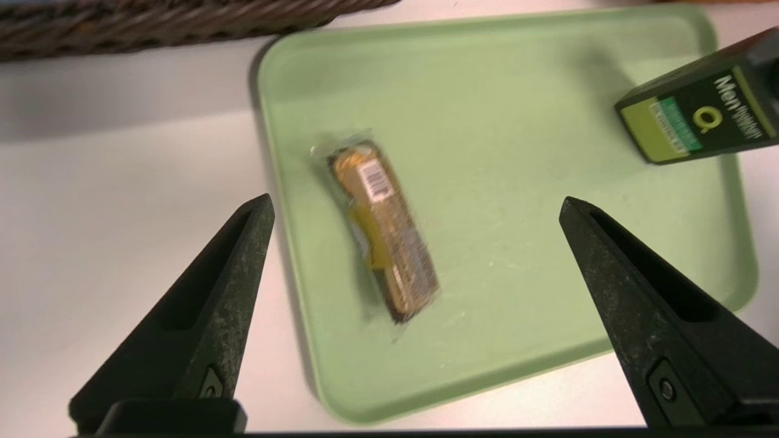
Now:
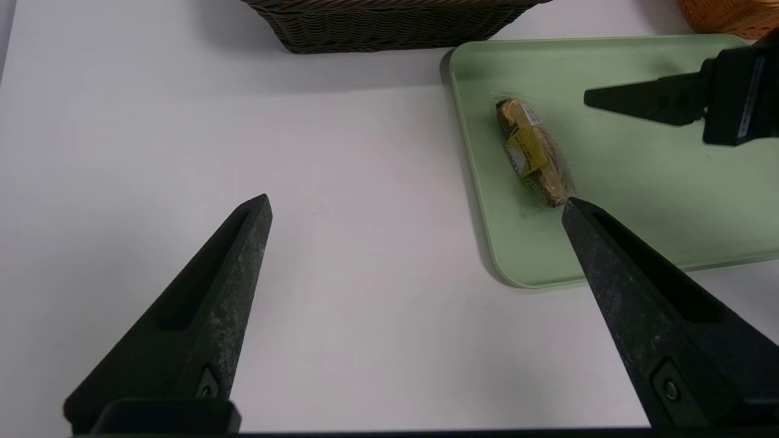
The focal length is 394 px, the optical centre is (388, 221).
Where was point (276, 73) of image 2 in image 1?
out of view
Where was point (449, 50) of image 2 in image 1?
[263, 45]
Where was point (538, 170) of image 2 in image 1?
[382, 269]
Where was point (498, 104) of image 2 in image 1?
[330, 159]
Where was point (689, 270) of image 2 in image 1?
[570, 360]
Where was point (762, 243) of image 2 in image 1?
hidden
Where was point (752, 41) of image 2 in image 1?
[713, 15]
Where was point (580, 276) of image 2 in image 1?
[435, 390]
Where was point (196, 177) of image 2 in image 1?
out of view
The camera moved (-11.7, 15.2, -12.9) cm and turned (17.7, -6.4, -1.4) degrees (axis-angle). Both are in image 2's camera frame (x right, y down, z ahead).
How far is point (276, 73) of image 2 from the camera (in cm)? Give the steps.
In image 1: out of view, so can't triangulate
Depth by eye ≈ 39.8 cm
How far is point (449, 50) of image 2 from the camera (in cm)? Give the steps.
In image 1: (263, 45)
Lens distortion: small
With the camera's turn undone = (263, 45) rotated by (-17.7, 6.4, 1.4) degrees = (321, 178)
Disparity in x = 321 - 449 = -128 px
Pixels from centre = 321 - 388 = -67 px
Depth = (focal length · move right - pixels from centre · move ahead) / disparity = (394 · (-11.7) - (-67) · (-12.9)) / (-128) = (-4609.8 - 864.3) / (-128) = -5474.1 / (-128) = 42.8 cm
